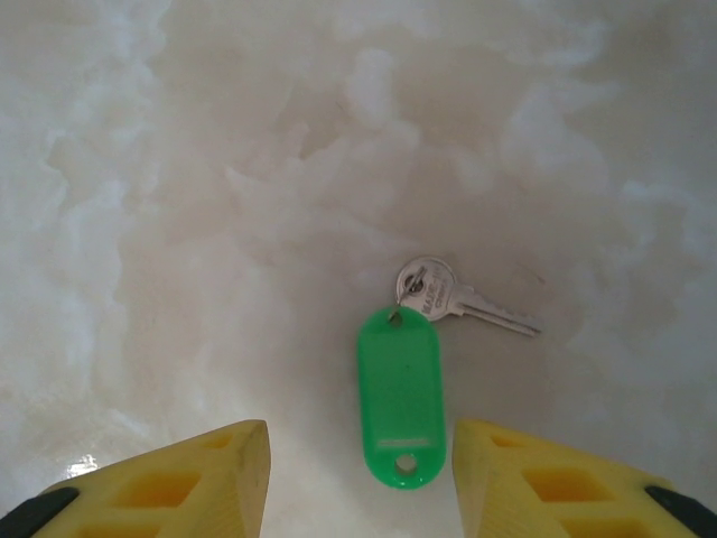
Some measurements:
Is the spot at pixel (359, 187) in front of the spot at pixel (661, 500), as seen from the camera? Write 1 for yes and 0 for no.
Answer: 0
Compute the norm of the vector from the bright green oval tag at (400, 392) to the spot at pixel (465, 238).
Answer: 0.047 m
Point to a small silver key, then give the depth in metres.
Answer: (465, 300), 0.124 m
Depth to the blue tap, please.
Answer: no blue tap visible
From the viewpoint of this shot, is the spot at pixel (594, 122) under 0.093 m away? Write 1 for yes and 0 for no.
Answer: 0
